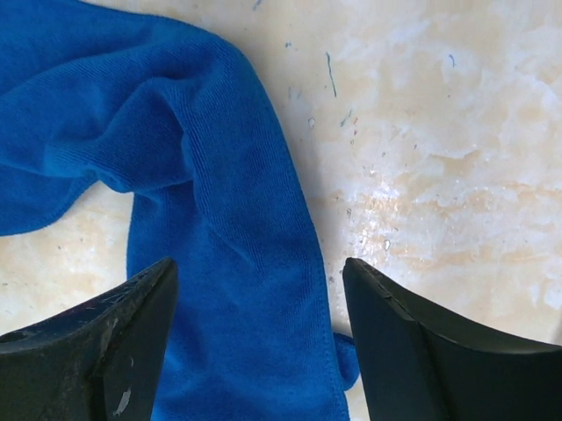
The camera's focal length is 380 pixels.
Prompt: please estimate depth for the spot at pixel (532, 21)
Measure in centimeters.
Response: 20cm

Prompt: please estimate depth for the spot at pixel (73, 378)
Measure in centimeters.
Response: 7cm

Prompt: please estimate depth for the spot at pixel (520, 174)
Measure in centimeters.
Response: 22cm

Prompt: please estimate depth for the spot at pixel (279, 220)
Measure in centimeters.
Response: 21cm

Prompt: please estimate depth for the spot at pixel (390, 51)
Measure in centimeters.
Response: 21cm

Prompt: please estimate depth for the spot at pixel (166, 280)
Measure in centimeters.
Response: 13cm

